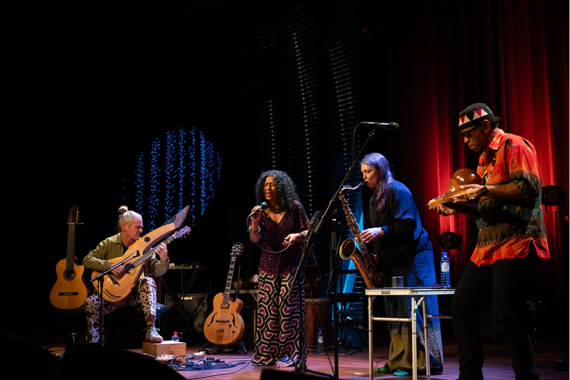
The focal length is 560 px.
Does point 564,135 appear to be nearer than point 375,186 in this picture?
No

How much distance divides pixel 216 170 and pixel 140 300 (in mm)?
3822

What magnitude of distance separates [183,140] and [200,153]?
1.14 feet

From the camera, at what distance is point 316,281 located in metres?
6.71

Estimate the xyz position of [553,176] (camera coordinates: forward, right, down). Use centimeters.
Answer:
(566, 272, -13)

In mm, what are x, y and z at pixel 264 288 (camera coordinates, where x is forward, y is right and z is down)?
(4809, -175, 852)

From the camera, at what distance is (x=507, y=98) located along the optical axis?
241 inches

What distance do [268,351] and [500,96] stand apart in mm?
3759

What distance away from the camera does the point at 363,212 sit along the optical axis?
739cm

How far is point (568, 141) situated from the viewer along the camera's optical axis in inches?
221

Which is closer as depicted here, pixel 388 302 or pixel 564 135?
pixel 388 302

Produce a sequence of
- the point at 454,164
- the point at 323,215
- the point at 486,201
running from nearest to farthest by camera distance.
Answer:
1. the point at 486,201
2. the point at 323,215
3. the point at 454,164

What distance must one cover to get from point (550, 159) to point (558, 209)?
0.52 meters

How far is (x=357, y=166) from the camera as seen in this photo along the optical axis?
771 centimetres

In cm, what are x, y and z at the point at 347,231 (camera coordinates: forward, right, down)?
(804, 90, 60)

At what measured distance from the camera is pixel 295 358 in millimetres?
4625

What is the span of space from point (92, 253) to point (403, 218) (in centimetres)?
343

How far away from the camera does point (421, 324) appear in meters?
4.12

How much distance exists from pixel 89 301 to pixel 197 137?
13.9 ft

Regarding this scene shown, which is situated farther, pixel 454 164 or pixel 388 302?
pixel 454 164

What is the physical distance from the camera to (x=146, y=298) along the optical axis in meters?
5.67

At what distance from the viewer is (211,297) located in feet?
26.8

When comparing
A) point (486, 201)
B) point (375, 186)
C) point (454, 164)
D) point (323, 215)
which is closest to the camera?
point (486, 201)
